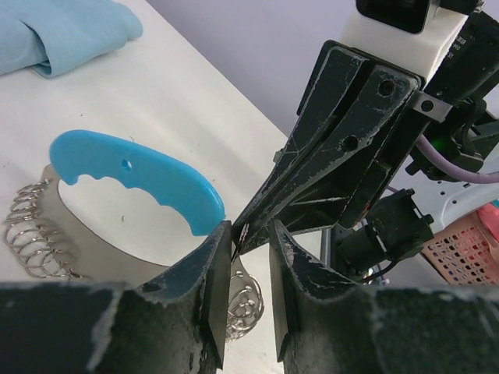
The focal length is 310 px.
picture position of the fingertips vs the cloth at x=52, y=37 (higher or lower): lower
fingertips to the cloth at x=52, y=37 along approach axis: 22.6 centimeters
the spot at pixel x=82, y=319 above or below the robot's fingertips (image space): below
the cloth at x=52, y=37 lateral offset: left: 19.6 centimeters
